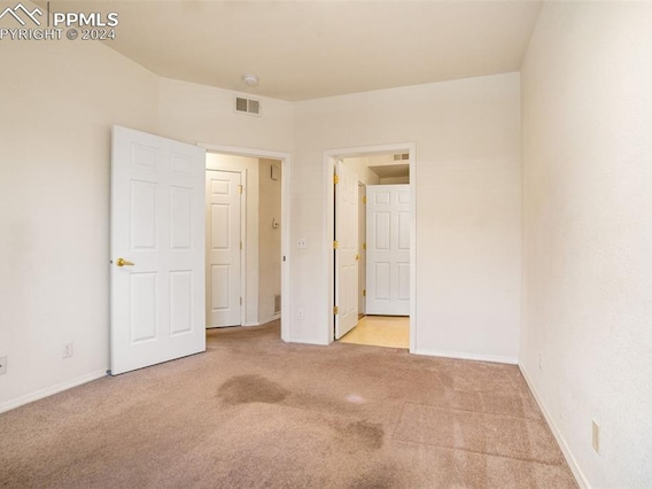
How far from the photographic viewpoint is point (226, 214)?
4.63 meters

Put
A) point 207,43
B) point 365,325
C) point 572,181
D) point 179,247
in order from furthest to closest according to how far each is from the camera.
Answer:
1. point 365,325
2. point 179,247
3. point 207,43
4. point 572,181

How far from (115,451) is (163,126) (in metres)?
2.81

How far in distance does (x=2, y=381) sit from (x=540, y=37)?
4.17 m

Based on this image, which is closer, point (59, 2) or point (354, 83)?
point (59, 2)

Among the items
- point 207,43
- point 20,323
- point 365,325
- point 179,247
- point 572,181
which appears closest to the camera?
point 572,181

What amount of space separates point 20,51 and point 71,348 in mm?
2073

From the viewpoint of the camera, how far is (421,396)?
241 cm

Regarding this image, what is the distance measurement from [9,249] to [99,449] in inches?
55.4

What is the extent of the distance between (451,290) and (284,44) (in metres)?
2.63

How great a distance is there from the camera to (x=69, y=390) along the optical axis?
261cm

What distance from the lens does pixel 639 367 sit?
3.42ft

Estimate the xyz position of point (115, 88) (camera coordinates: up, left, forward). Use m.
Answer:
(1.31, 1.77, 3.01)

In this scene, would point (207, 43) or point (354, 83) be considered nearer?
point (207, 43)

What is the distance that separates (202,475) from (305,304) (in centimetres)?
230

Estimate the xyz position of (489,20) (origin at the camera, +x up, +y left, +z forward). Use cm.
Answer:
(159, -116, 240)

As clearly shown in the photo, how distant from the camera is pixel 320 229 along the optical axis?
12.5ft

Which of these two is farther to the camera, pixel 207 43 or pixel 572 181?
pixel 207 43

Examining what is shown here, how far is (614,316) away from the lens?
47.4 inches

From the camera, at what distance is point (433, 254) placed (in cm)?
336

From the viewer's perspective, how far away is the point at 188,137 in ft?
11.7

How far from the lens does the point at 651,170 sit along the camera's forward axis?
99 centimetres

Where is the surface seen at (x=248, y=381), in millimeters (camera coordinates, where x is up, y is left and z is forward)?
(-1079, 603, 2749)
